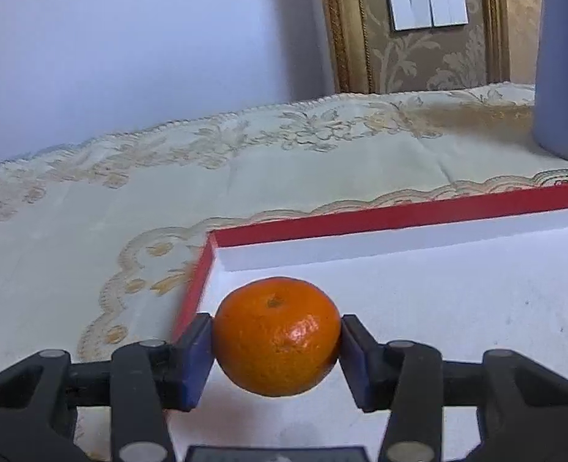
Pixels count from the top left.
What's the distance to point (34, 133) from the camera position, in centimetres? 87.3 centimetres
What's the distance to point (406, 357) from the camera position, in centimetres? 9.8 centimetres
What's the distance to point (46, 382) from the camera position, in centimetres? 7.9 centimetres
